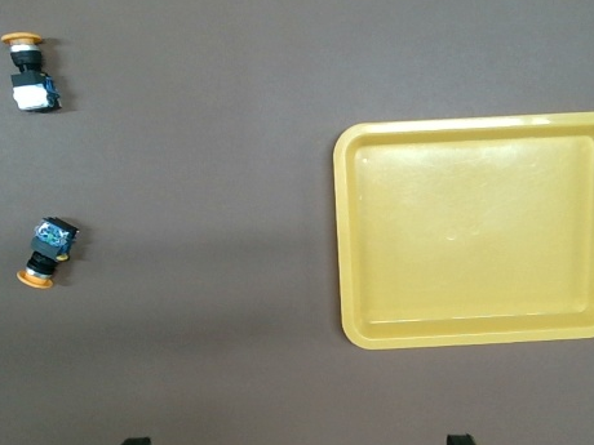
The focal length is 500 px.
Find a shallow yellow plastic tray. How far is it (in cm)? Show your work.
Location: (481, 223)
Edge pixels: (479, 119), (491, 342)
Size in pixels = √((491 - 479)² + (342 - 119)²) = 223 px
Physical size ≈ 26.1 cm
Distance = focal length · physical size / size in pixels = 500 · 26.1 / 223 = 58.5 cm
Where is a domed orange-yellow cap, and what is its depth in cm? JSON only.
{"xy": [36, 281], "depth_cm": 58.2}
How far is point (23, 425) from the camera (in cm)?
64.9
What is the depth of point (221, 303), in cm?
61.8
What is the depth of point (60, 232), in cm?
57.2
